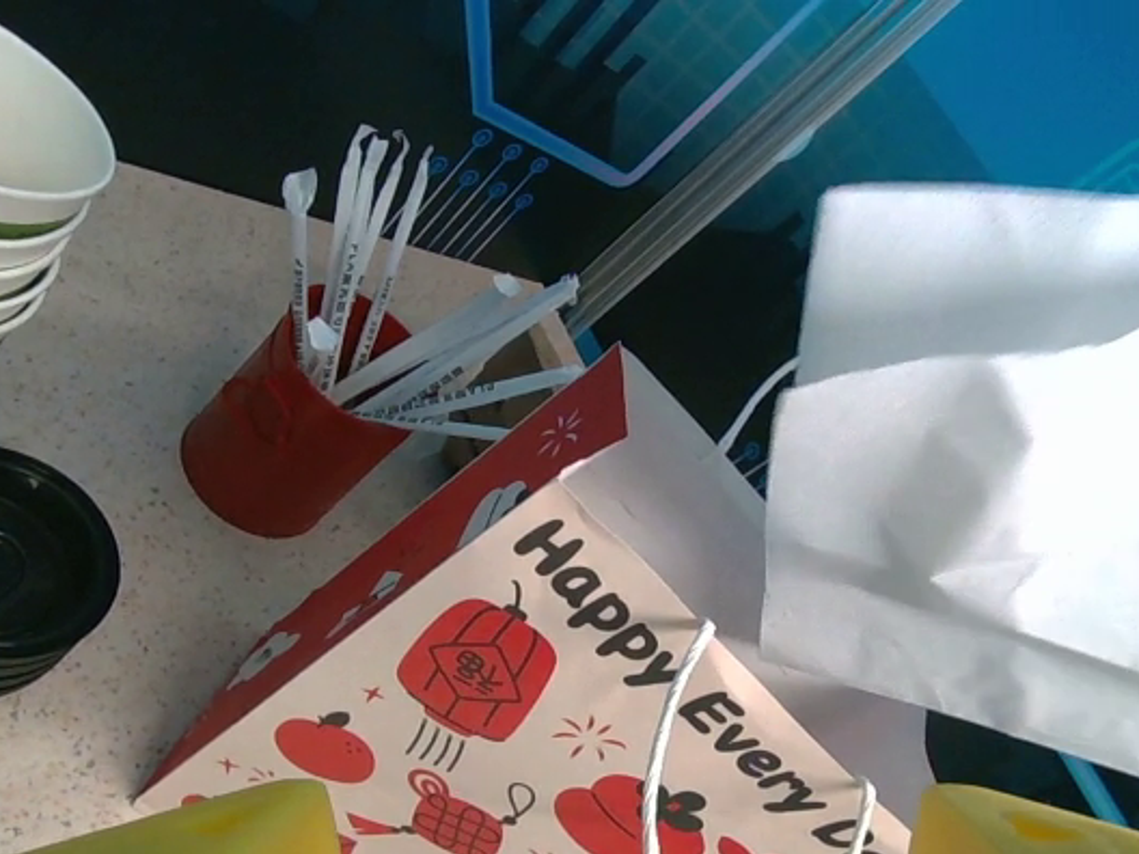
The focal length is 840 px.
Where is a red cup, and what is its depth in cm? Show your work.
Pixel: (272, 453)
Endpoints: (224, 384), (338, 500)
Size in pixels = sqrt((338 - 224)^2 + (500 - 384)^2) = 163 px
True size: about 8.5 cm
Distance = focal length * true size / size in pixels = 840 * 8.5 / 163 = 43.8 cm
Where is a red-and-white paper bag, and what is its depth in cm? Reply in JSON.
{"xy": [469, 689], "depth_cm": 28.1}
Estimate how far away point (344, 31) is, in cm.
54.7
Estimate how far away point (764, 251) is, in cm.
85.0
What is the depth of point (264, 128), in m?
0.583
